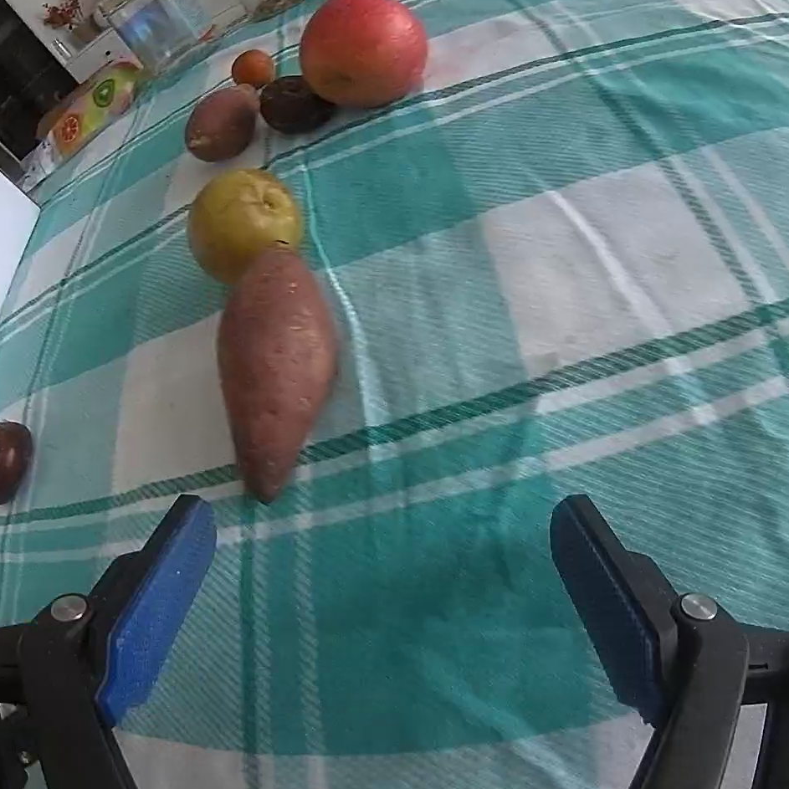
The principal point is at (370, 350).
Operator: Write the position of the sweet potato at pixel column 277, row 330 relative to the camera as x, y, z, in millimeters, using the axes x right, y down, z forward.
Robot: -32, -10, 156
Operator: Could you estimate the x, y, z coordinates of the red apple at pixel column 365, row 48 relative to the camera? I'd like them in millimeters, and the axes are x right, y down, z forward.
Robot: -8, -153, 215
